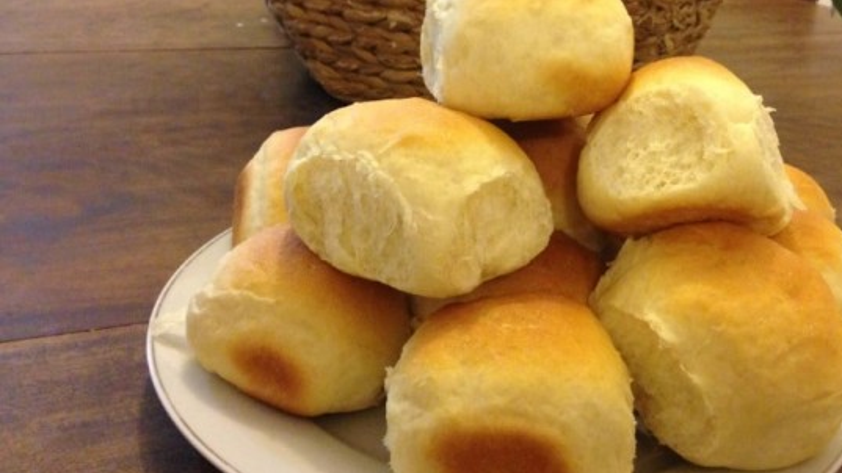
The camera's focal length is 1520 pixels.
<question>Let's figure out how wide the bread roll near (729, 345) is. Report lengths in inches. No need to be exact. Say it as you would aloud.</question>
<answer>Three inches</answer>
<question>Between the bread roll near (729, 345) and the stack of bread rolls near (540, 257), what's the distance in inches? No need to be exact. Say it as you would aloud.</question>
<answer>Three inches</answer>
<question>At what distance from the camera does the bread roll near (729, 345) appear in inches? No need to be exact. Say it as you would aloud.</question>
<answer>Twenty inches</answer>
